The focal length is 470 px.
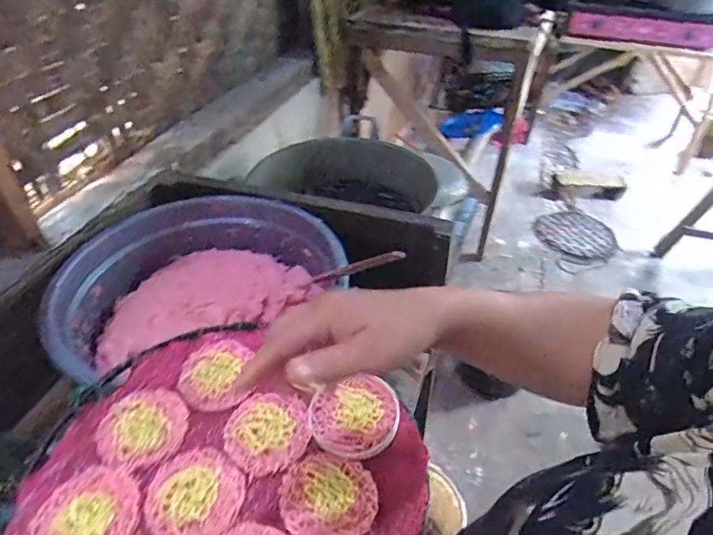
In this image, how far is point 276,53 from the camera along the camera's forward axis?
1649 mm

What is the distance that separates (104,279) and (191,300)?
0.169 m

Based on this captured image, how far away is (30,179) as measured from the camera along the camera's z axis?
35.37 inches

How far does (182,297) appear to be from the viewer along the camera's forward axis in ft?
2.525

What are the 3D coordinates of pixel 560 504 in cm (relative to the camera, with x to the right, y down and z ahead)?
(12.0, 13.9, 27.6)

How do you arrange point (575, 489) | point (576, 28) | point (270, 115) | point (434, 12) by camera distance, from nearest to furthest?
point (575, 489) < point (270, 115) < point (434, 12) < point (576, 28)

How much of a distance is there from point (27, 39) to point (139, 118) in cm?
30.8

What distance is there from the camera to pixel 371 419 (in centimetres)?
44.7

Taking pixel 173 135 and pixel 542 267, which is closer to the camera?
pixel 173 135

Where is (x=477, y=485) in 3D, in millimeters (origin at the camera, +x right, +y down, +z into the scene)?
(350, 629, 1361)

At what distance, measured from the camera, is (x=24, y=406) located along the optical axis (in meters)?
0.775

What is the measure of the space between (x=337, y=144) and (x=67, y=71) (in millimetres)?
633

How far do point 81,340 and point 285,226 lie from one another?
0.352m

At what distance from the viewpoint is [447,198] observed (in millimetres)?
1515

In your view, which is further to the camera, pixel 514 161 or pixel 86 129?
pixel 514 161

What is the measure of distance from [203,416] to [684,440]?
39.2 centimetres

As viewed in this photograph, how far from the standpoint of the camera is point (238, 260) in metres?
0.825

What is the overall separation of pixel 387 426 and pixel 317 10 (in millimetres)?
1538

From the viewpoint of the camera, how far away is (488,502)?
1351mm

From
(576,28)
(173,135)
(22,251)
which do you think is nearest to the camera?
(22,251)

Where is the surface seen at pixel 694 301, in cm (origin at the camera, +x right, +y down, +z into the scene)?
(142.7, 14.4, 198.5)

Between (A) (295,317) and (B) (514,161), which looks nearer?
(A) (295,317)

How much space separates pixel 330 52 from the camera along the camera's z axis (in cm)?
169.3
